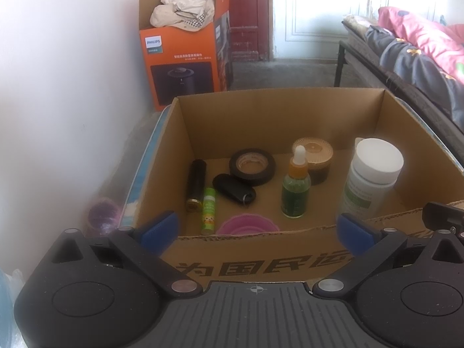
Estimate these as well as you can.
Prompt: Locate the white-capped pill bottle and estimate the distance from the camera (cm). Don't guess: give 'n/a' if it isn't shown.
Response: (x=372, y=179), 20.8 cm

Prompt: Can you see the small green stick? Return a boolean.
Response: true

